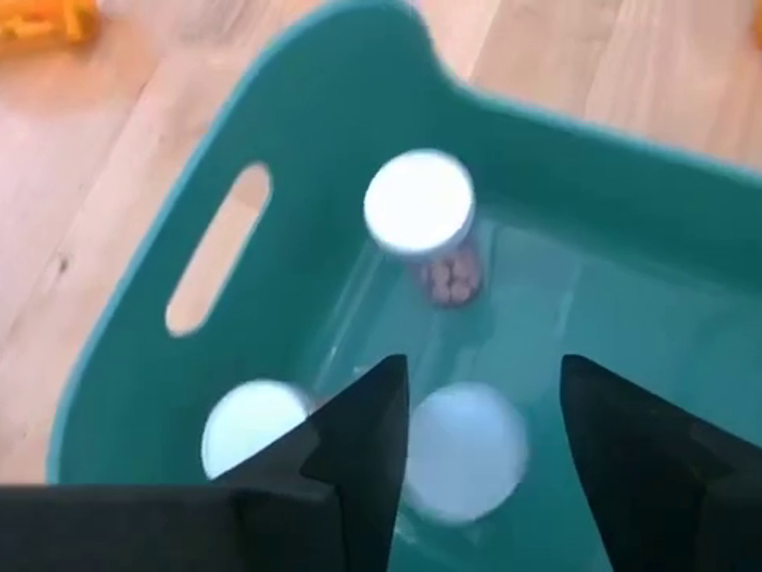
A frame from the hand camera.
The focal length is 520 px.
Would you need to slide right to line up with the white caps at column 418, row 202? No
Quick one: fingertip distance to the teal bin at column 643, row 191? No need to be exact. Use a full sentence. The gap from the gripper tips to the teal bin at column 643, row 191 is around 3 inches.
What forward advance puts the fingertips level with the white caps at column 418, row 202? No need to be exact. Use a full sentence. Only counting the approach direction, the white caps at column 418, row 202 is forward of the fingertip plane by 1 inch.
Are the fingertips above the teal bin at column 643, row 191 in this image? No.
